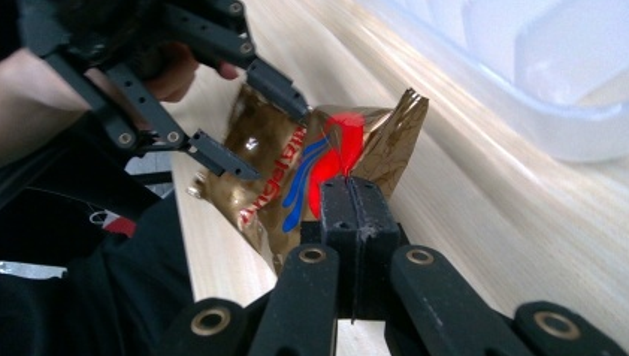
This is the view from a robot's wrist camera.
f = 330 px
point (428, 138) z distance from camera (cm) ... 17.3
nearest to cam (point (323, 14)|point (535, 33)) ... point (535, 33)
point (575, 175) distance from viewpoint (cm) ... 13.0
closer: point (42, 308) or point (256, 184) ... point (256, 184)
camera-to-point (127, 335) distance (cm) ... 29.2
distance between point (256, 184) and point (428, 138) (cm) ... 9.8
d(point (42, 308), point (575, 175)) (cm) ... 39.5
